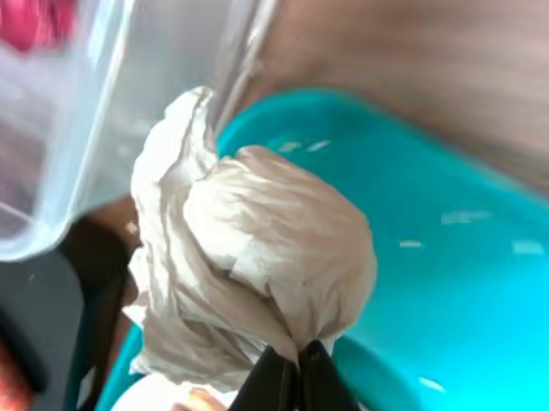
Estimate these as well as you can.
**Question:** how far away is the crumpled white tissue near x=251, y=254 from the surface at x=204, y=311
Roughly is fine.
**Answer:** approximately 2cm

**Question:** How far is the surface at x=321, y=394 from the surface at x=384, y=258? Roughly is fine.
**Answer:** approximately 13cm

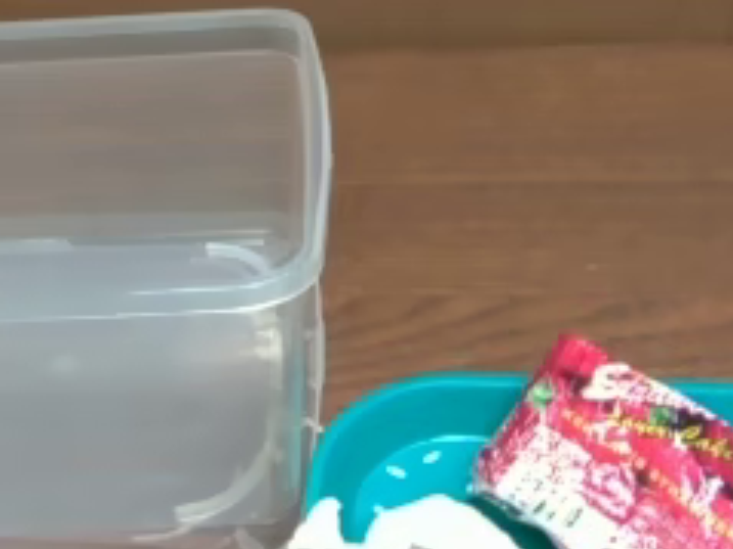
**Question:** how far away is the surface at x=513, y=354 from the surface at x=105, y=240
Roughly is fine.
**Answer:** approximately 18cm

**Question:** How far is the surface at x=164, y=127 from the surface at x=418, y=136? Roughly is fine.
**Answer:** approximately 16cm

